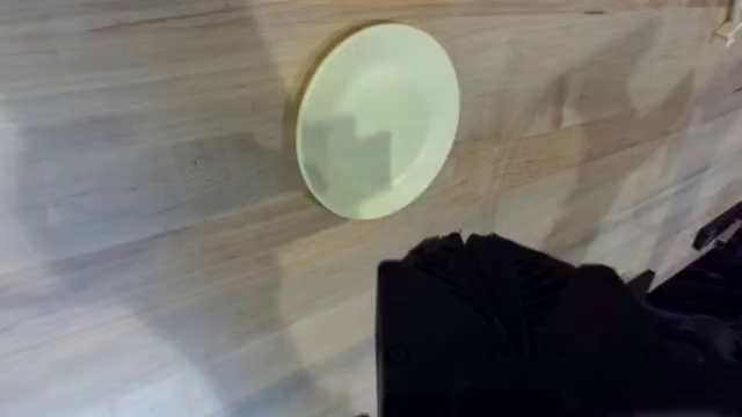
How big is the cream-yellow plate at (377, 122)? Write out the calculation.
Actual size ≈ 11.2 cm
Opposite edges: (332, 210), (422, 32)
Size in the image = √((422 − 332)² + (210 − 32)²) = 199 px
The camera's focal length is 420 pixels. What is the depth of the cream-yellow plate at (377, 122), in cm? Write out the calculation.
Depth = focal length × actual size ÷ size in the image = 420 × 11.2 ÷ 199 = 23.6 cm
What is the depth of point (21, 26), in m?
0.148
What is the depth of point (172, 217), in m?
0.206
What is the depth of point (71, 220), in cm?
18.1
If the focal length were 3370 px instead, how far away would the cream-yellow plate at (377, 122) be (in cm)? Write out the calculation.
Depth = focal length × actual size ÷ size in the image = 3370 × 11.2 ÷ 199 = 189.7 cm
